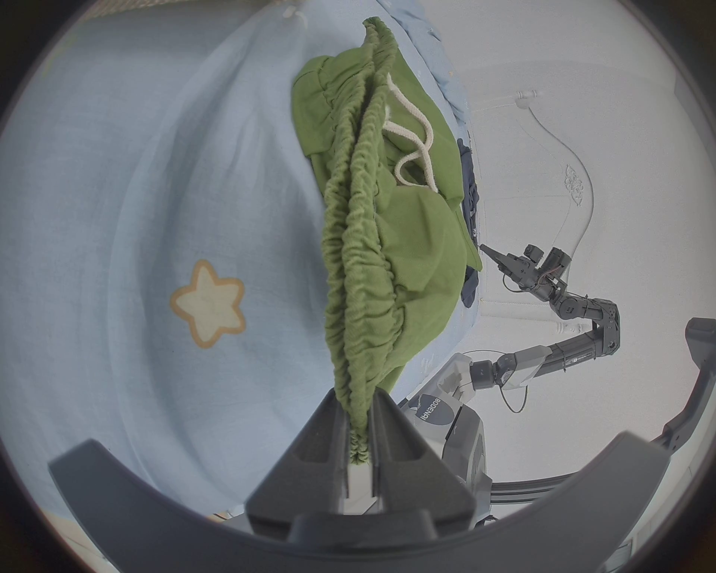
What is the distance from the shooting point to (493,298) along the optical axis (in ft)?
2.80

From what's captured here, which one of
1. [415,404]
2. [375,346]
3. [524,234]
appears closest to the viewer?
[375,346]

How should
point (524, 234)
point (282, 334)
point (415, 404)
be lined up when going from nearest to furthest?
point (282, 334) < point (415, 404) < point (524, 234)

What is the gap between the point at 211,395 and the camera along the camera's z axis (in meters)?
0.07

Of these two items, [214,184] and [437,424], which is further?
[437,424]

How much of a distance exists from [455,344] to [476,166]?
3.356 feet

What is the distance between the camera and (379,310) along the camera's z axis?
7.5 centimetres

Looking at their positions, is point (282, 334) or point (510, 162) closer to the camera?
point (282, 334)

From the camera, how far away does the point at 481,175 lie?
34.62 inches

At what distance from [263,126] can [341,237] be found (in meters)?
0.09

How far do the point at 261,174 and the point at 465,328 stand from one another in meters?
0.74

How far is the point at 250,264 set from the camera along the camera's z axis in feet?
0.31

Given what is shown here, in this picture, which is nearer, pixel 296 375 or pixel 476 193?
pixel 296 375

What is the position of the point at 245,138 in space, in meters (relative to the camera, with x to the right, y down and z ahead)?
(-0.063, -0.083, 0.082)

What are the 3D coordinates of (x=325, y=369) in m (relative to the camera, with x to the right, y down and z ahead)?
(-0.024, 0.061, 0.134)

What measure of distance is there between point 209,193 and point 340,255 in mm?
72

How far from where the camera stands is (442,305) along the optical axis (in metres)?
0.10

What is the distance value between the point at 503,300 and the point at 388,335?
1.03 metres

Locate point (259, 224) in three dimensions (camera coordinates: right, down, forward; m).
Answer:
(-0.054, -0.034, 0.096)

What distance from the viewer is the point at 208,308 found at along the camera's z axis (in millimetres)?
76

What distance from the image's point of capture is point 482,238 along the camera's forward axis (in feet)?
2.92

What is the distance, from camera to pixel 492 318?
2.794 feet

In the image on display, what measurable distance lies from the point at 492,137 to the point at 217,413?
1.48m
